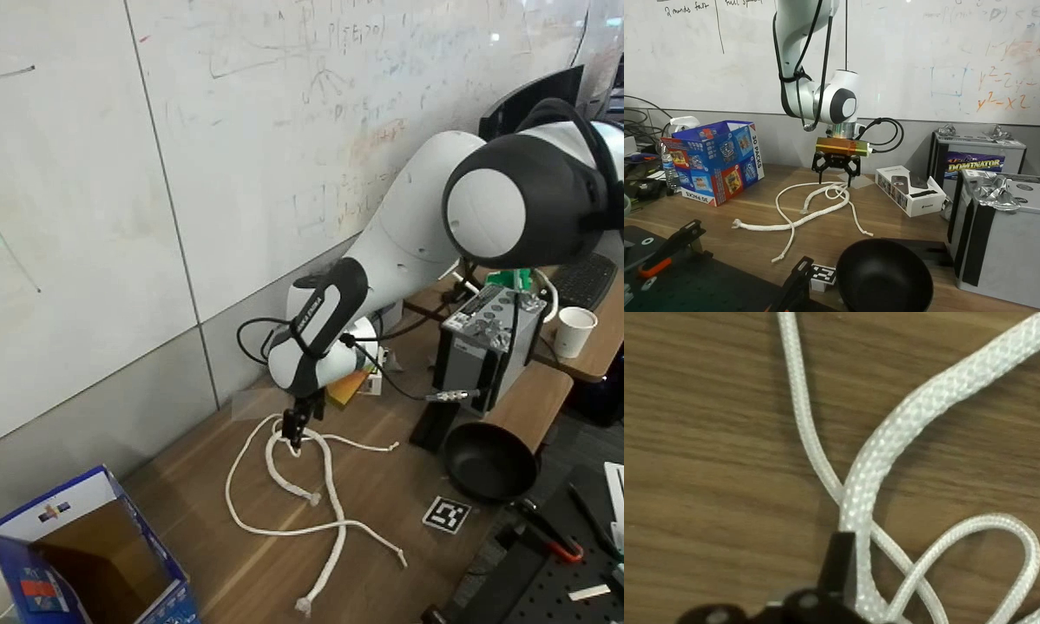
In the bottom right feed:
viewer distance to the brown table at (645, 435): 0.215 m
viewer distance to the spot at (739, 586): 0.237 m
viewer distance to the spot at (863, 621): 0.107 m
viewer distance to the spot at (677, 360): 0.206 m
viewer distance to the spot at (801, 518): 0.225 m
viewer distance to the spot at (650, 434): 0.214 m
